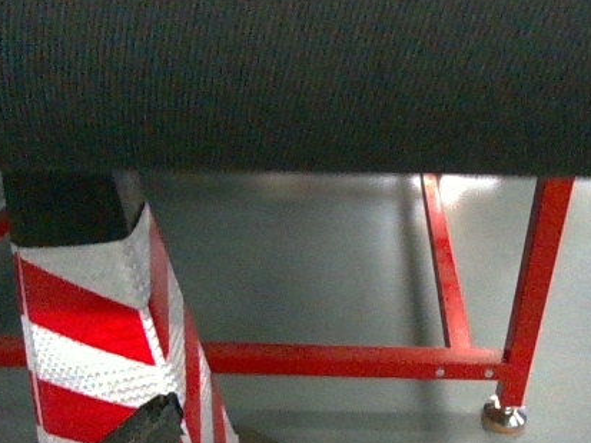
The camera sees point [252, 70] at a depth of 127 millimeters.
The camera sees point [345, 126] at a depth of 128 millimeters.
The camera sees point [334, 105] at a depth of 126 millimeters.
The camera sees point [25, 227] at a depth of 535 millimeters.
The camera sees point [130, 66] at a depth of 129 millimeters.
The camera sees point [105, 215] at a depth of 537 millimeters.
